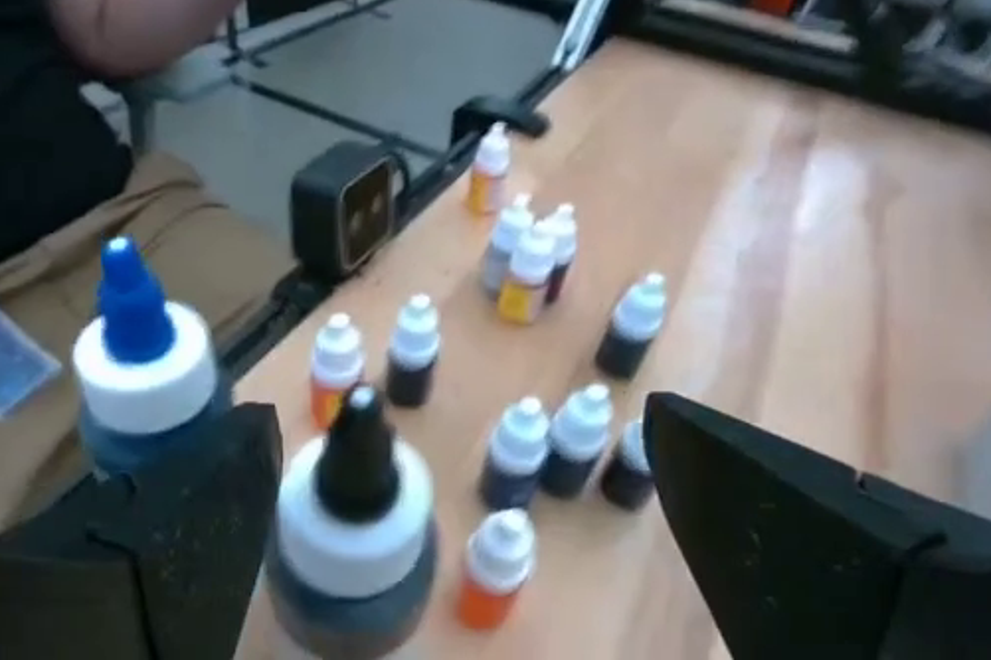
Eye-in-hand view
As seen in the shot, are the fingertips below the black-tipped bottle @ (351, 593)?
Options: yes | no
no
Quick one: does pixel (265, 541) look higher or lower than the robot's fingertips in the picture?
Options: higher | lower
lower
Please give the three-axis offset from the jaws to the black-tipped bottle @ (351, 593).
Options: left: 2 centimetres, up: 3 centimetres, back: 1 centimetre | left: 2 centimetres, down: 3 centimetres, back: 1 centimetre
left: 2 centimetres, down: 3 centimetres, back: 1 centimetre
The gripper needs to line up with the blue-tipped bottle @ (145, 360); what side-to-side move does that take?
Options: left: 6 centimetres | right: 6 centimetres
left: 6 centimetres
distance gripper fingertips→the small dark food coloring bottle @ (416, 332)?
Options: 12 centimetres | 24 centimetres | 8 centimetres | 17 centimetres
12 centimetres
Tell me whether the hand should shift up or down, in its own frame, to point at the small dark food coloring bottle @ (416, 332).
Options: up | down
down
